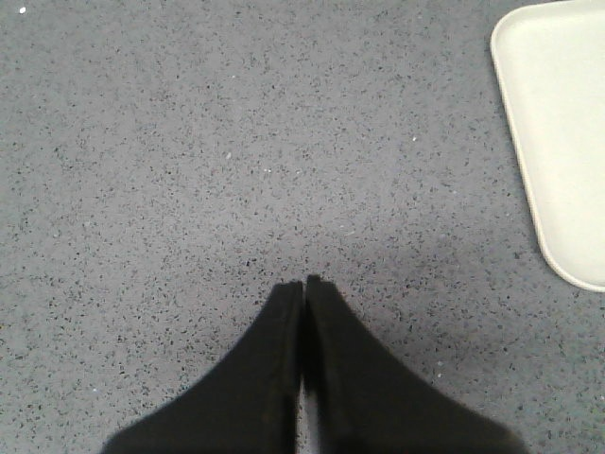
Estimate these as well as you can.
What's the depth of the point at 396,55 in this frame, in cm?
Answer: About 38.0 cm
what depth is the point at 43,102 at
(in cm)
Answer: About 41.4 cm
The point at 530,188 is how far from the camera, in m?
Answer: About 0.310 m
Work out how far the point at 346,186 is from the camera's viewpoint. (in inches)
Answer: About 13.5 in
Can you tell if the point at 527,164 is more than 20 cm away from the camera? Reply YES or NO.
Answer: YES
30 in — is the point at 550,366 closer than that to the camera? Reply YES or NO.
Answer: YES
